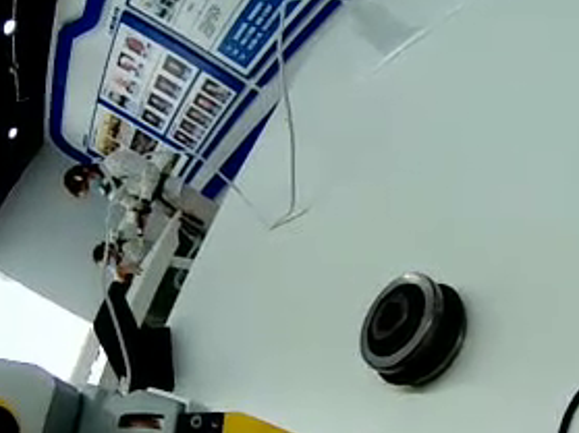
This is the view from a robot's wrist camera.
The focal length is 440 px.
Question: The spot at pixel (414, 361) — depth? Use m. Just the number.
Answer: 0.14

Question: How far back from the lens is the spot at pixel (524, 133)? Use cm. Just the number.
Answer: 19

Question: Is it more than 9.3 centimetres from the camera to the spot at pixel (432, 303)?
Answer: Yes.

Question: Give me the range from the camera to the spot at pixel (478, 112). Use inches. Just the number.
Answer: 9

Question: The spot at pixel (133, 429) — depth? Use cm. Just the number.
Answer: 16

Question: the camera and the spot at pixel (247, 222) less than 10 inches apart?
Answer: No.

